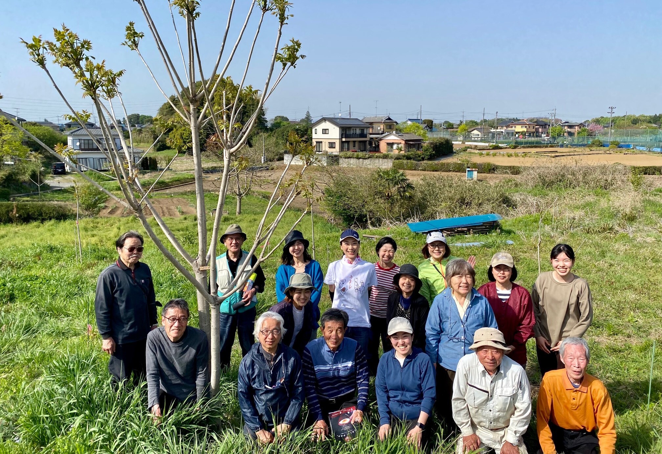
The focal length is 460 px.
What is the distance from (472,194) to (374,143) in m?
44.8

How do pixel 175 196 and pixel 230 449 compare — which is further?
pixel 175 196

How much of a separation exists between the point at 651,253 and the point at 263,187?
78.5ft

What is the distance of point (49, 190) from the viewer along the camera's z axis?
2967 cm

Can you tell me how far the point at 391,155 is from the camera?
44594mm

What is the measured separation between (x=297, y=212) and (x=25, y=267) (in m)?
12.1

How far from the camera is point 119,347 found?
12.4ft

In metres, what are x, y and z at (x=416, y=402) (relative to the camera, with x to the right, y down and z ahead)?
(0.62, 1.28, 3.38)

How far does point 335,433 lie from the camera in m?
3.26

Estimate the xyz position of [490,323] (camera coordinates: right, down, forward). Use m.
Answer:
(1.21, 0.73, 3.52)

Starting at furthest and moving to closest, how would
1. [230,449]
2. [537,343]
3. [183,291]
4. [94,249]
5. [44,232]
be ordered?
[44,232]
[94,249]
[183,291]
[537,343]
[230,449]

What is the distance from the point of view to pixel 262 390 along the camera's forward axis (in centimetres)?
320

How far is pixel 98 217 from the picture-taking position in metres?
20.2

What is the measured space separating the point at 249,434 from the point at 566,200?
13937mm

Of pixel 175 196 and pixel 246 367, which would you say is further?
pixel 175 196

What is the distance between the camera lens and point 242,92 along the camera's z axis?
3402mm

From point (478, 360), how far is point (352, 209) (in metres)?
13.6

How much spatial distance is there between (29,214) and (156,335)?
19.6m

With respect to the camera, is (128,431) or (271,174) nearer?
(128,431)

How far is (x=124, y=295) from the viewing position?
3715 mm

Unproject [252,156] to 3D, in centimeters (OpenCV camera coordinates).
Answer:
(-428, -384, 2519)

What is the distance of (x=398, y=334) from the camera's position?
3.36 m

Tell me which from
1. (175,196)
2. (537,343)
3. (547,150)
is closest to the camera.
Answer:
(537,343)
